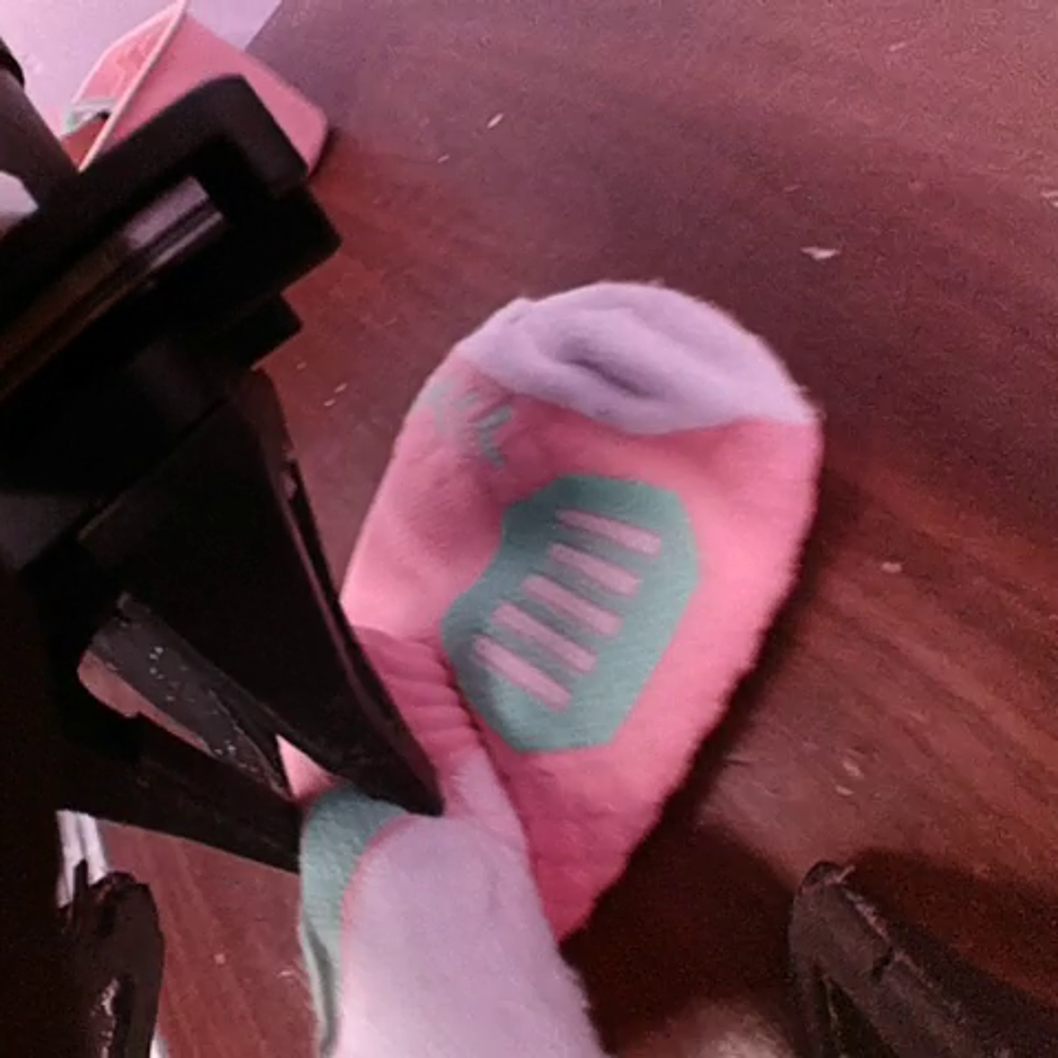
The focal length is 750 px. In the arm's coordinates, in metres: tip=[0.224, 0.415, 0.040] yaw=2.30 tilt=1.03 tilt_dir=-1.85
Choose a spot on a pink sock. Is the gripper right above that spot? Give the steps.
Pink sock: pixel (589, 519)
Spot straight below the gripper: (472, 925)
Offset right in the picture ~ 0.014 m
Offset up in the picture ~ 0.060 m
Picture right, in the arm's axes = (cos(yaw), sin(yaw)) = (cos(2.30), sin(2.30)) = (-0.666, 0.746)
Picture up, in the arm's axes = (-sin(yaw), cos(yaw)) = (-0.746, -0.666)
Move = offset right * picture right + offset up * picture up = 0.014 * (-0.666, 0.746) + 0.060 * (-0.746, -0.666) = (-0.054, -0.030) m
Goal = tip + move = (0.224, 0.415) + (-0.054, -0.030) = (0.170, 0.385) m
Distance to move = sqrt((-0.054)**2 + (-0.030)**2) = 0.062 m
Lined up (within 0.02 m)? 0.062 >= 0.02, so no
